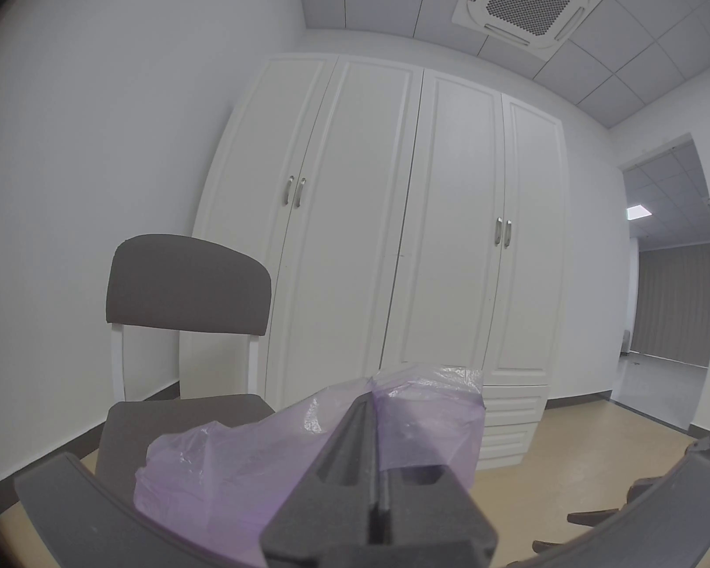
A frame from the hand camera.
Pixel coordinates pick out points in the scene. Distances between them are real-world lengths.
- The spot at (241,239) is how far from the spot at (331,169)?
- roughly 40.9 cm
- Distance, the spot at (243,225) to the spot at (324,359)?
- roughly 56.0 cm
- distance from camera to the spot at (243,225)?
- roughly 77.5 cm
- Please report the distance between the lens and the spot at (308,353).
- roughly 77.1 cm
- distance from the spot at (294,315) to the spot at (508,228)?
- roughly 86.6 cm
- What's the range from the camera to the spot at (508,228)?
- roughly 75.3 cm
